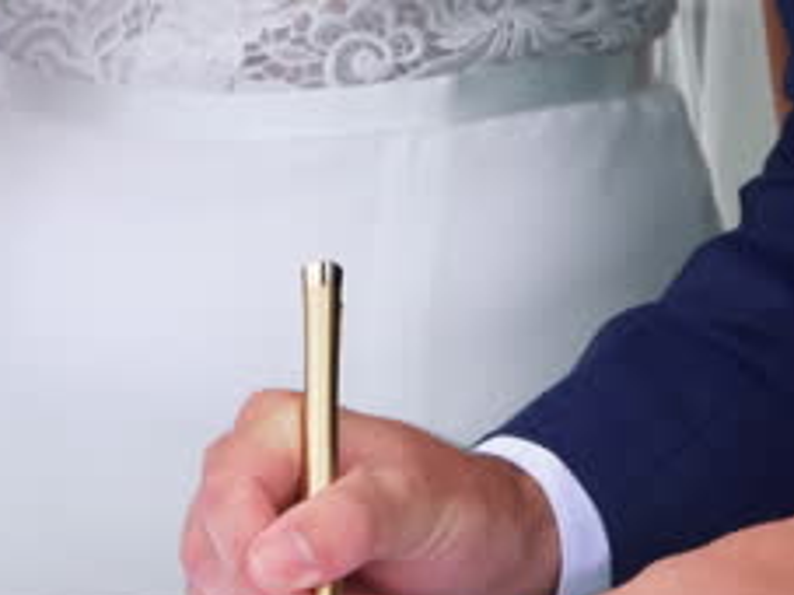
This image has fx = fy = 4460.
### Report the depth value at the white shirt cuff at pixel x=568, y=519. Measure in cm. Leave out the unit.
146.9

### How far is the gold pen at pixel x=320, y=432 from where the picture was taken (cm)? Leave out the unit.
133.9

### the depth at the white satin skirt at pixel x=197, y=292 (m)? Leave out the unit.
1.724

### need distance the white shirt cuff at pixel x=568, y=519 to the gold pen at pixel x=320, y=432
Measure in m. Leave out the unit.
0.160

